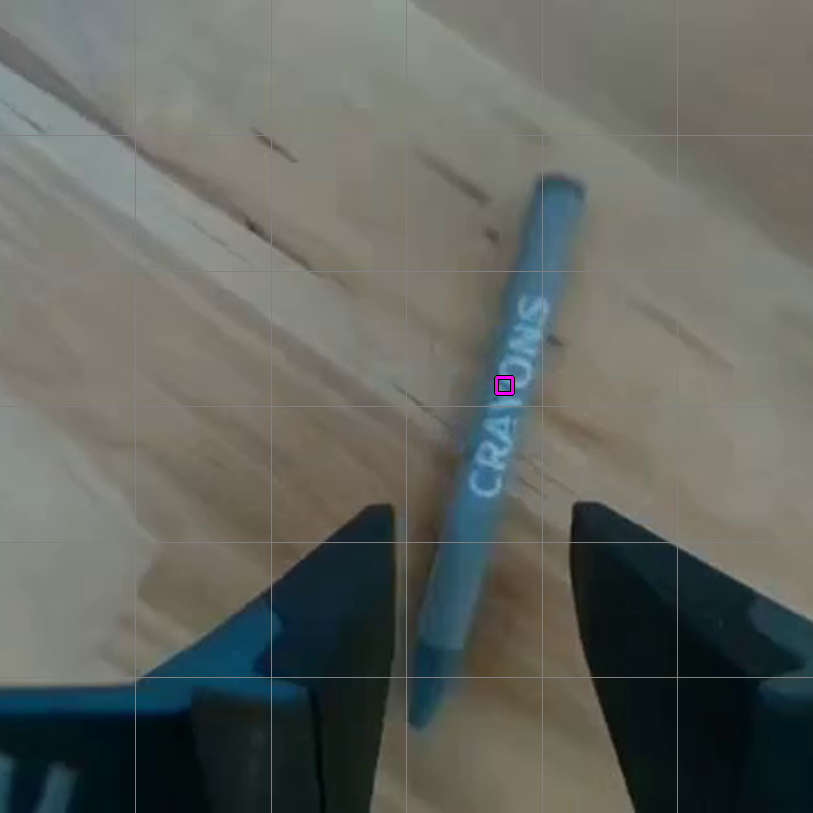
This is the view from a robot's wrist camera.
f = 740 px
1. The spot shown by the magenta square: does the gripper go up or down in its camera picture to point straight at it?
up
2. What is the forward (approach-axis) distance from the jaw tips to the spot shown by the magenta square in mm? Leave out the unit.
15
